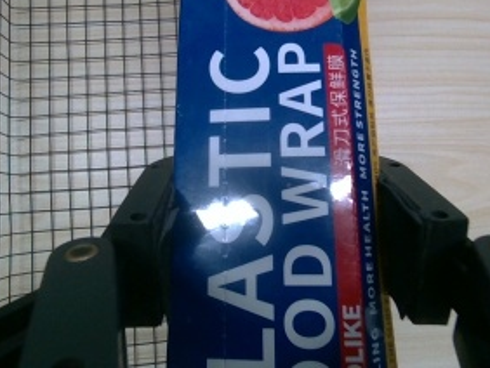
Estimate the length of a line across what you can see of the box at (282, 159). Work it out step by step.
Actual span ≈ 4.6 cm
Edges: (176, 159), (376, 159)
Span in pixels = 376 - 176 = 200 px
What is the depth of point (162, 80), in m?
0.265
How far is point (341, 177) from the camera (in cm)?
8.4
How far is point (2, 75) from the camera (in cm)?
25.6
